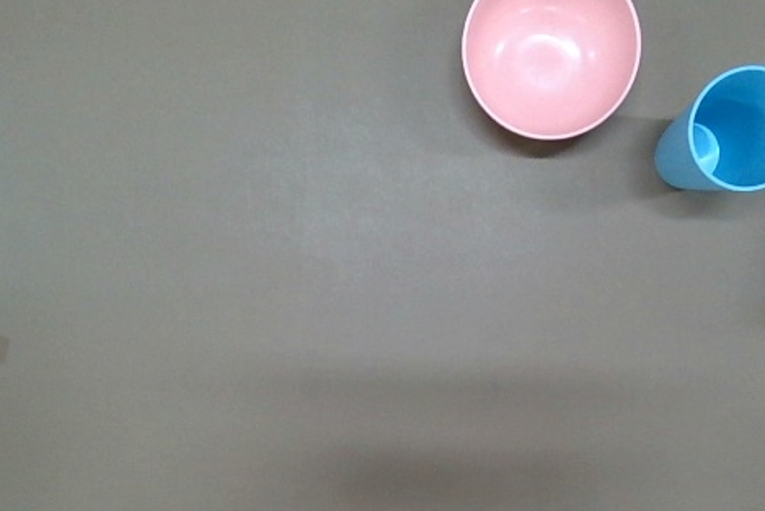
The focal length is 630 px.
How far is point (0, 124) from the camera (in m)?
0.54
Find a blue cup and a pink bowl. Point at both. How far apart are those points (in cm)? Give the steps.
Blue cup: pixel (736, 142), depth ~ 50.8 cm
Pink bowl: pixel (552, 30), depth ~ 51.0 cm
Offset in the image plane ~ 17.5 cm
Depth offset = 51.0 - 50.8 = 0.2 cm
Total distance = sqrt(offset in the image plane**2 + depth offset**2) = sqrt(17.5**2 + 0.2**2) = 17.5 cm
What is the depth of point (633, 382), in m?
0.56
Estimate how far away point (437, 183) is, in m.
0.55
